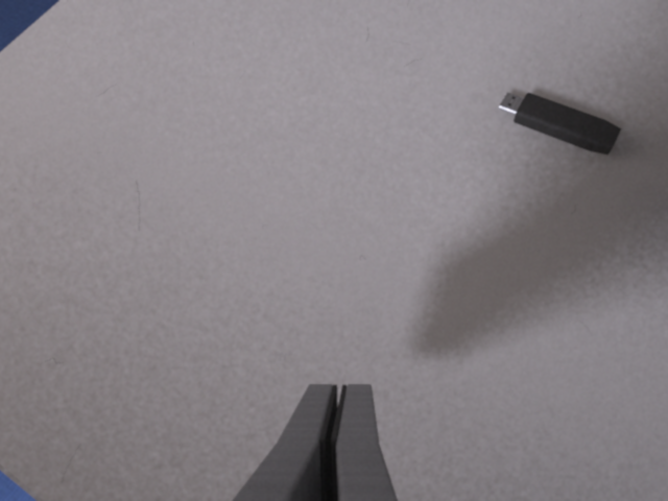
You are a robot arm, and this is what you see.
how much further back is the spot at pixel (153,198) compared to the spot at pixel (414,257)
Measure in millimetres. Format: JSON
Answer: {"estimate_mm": 26}
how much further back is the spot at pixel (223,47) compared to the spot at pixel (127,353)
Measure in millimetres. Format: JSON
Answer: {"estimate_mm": 53}
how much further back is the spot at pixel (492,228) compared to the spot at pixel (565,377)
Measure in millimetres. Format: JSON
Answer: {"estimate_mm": 23}
